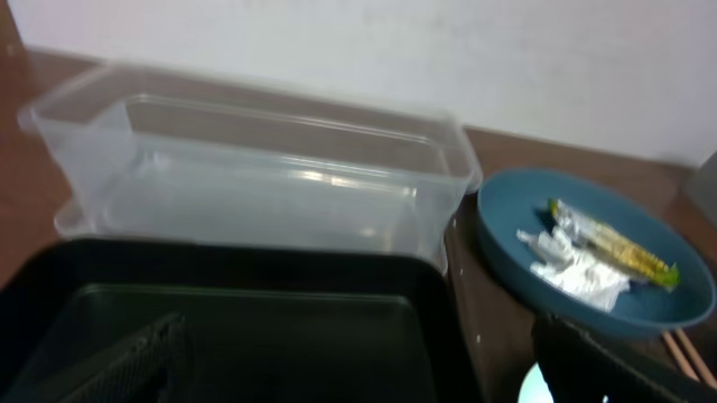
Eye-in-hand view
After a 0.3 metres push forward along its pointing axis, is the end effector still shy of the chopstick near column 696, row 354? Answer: no
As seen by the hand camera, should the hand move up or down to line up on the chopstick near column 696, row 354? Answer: down
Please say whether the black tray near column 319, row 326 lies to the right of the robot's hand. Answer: no
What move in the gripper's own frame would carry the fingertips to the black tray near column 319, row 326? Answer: left by 0.030 metres, then down by 0.122 metres, then forward by 0.124 metres
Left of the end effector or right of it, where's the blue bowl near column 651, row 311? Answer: right
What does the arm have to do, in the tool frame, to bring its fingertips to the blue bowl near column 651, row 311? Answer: right by 0.239 metres, then down by 0.139 metres, then forward by 0.156 metres
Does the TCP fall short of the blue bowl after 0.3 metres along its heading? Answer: no
